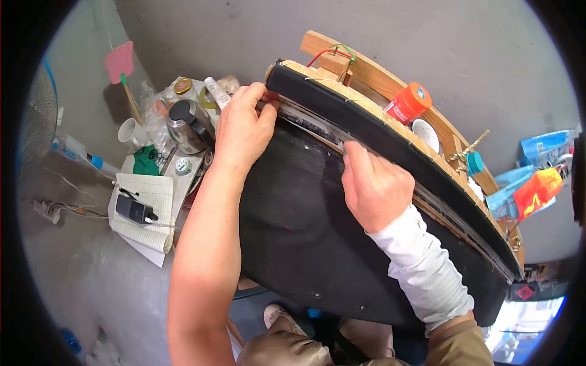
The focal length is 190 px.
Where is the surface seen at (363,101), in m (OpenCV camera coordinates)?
(0.075, -0.096, 0.207)

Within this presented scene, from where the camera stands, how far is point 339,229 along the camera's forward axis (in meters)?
0.247

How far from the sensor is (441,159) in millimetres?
212

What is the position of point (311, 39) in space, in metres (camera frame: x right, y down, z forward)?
(0.016, -0.254, 0.269)

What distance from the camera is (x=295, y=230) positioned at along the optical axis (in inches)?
9.25

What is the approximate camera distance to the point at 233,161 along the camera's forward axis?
196 millimetres

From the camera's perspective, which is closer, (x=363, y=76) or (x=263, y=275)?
(x=263, y=275)

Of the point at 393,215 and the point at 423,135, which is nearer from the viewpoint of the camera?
the point at 393,215

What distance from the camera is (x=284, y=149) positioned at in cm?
26.2

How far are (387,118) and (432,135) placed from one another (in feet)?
0.545

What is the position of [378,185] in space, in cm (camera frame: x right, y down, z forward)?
(7.9, 0.5, 18.3)

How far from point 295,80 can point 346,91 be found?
0.204 ft

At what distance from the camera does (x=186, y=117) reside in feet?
1.150

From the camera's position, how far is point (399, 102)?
0.247 metres

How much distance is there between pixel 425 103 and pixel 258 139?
24.7 cm

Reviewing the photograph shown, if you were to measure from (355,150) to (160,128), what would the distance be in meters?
0.535

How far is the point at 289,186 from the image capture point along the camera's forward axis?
249mm

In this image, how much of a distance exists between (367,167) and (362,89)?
0.228 m

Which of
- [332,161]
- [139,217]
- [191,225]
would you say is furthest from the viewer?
[139,217]

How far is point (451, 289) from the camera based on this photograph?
16.9cm

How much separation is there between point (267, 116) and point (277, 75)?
0.054 m

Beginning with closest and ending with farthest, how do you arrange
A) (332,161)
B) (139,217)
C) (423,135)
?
(332,161), (423,135), (139,217)

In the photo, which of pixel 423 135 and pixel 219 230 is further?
pixel 423 135
